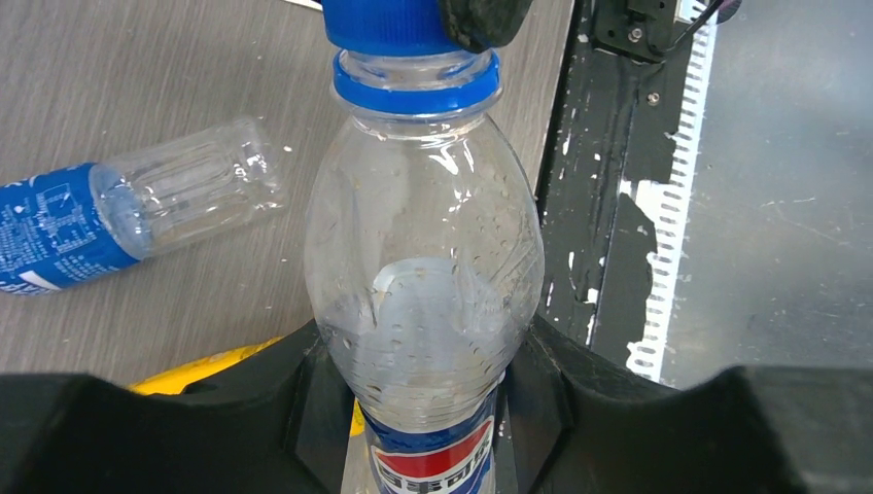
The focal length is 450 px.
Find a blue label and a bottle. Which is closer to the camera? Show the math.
Blue label: at (59, 247), depth ≈ 24.0 cm
Bottle: at (422, 254), depth ≈ 8.4 cm
Comparison: 8.4 < 24.0
Closer: bottle
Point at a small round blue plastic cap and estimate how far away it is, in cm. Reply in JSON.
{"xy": [389, 28], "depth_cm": 6.4}
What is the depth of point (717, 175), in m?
0.386
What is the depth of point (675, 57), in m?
0.386
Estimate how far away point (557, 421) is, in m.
0.071
